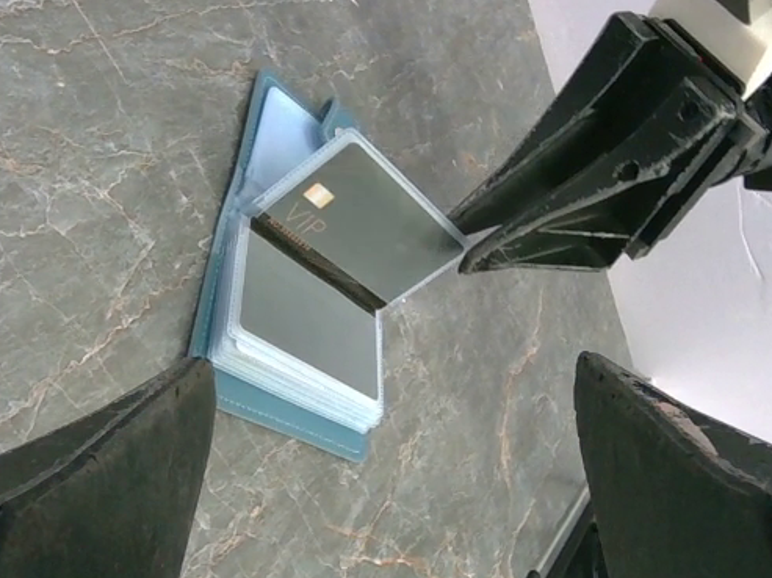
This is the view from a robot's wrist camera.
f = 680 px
distance, fingertips to the dark credit card at (353, 223) ... 15.0 cm
